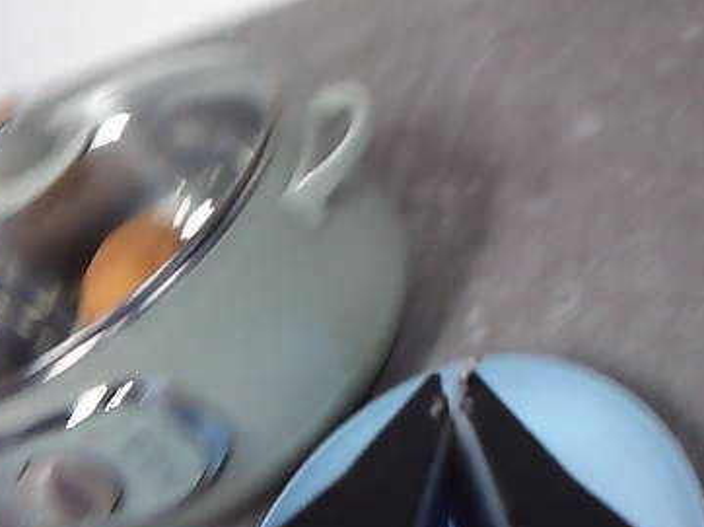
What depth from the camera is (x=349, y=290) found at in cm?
41.0

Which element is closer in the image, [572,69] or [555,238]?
[555,238]

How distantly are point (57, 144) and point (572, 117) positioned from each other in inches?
11.15

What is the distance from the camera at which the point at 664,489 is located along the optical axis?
1.034ft

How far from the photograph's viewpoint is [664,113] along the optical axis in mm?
466

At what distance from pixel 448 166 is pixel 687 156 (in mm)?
159

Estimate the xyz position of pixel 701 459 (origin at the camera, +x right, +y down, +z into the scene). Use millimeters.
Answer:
(133, 76, 327)

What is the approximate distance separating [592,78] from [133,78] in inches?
10.59

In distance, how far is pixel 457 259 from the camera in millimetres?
483

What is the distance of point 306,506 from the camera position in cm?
9.2

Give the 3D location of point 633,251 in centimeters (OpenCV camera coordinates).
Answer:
(13.6, -0.5, 41.4)

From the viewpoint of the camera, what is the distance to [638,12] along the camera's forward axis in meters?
0.541

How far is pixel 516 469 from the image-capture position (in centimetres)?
9.8

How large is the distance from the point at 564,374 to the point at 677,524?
0.251 ft

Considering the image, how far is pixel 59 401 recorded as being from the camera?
1.179 ft

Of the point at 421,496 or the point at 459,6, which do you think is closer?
the point at 421,496

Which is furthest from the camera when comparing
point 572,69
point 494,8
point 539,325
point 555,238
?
point 494,8

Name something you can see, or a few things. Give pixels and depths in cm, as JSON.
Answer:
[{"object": "potato", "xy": [129, 261], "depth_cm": 45.3}, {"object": "plate", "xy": [623, 444], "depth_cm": 33.8}]
